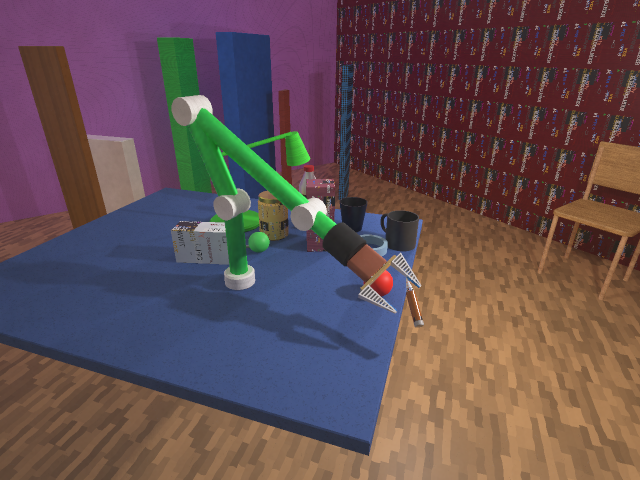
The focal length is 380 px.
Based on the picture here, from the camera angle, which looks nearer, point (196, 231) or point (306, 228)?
point (306, 228)

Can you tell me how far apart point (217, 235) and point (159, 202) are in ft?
1.846

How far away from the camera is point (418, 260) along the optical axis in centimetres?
279.9

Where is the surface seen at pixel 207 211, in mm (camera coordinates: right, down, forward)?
(-386, -98, 1319)

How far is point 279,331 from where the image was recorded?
0.756m

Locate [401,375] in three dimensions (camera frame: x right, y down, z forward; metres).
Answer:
(0.382, 0.636, 1.802)

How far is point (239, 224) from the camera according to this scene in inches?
32.69

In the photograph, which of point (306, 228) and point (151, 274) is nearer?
point (306, 228)

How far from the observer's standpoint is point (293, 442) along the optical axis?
1.490 meters

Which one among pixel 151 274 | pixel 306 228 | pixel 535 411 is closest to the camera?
pixel 306 228

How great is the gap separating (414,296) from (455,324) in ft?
5.265

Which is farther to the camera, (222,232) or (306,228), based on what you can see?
(222,232)

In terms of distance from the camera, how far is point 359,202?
1.194m

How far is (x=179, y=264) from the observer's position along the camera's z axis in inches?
39.01

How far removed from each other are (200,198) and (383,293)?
878mm

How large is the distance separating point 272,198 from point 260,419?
610 mm

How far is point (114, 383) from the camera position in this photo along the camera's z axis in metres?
1.749

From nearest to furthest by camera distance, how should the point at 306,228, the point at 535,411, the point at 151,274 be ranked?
the point at 306,228, the point at 151,274, the point at 535,411

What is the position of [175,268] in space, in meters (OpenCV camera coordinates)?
(-0.366, 0.072, 0.972)

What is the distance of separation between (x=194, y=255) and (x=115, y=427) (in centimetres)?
103.6

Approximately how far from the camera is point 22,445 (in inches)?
57.98

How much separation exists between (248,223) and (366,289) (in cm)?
58.1

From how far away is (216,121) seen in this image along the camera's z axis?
76.7 centimetres
